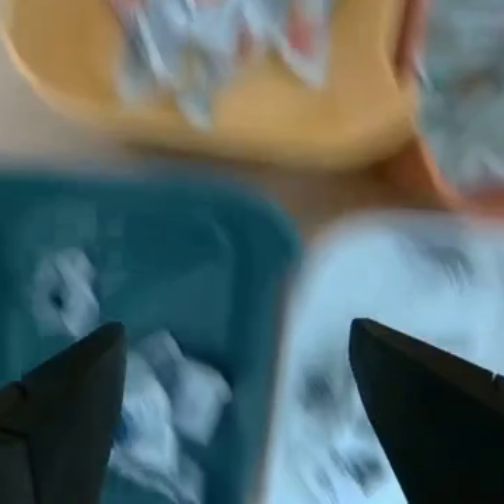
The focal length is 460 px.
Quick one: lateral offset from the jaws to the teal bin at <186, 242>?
1.4 centimetres left

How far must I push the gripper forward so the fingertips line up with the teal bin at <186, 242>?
12.7 centimetres

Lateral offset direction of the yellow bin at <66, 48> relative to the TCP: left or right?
left

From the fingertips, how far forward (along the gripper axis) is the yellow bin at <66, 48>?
11.7 centimetres

